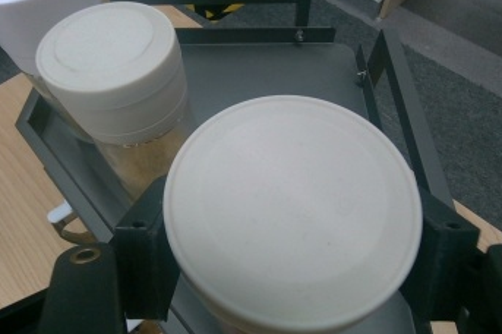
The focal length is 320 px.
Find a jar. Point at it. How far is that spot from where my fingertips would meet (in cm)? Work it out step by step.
Where the fingertips would meet: at (276, 196), depth ≈ 11.2 cm
Jar: at (109, 53), depth ≈ 12.4 cm
Ahead = object depth - fingertip depth = 12.4 - 11.2 = 1.2 cm
Right of the fingertips ≈ -6.4 cm
Down from the fingertips ≈ -5.5 cm
Straight-line distance = √(ahead² + right² + down²) = √(1.2² + (-6.4)² + (-5.5)²) = 8.5 cm
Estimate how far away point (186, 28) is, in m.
0.328
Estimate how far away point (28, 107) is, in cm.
26.6
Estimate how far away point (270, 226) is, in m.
0.062
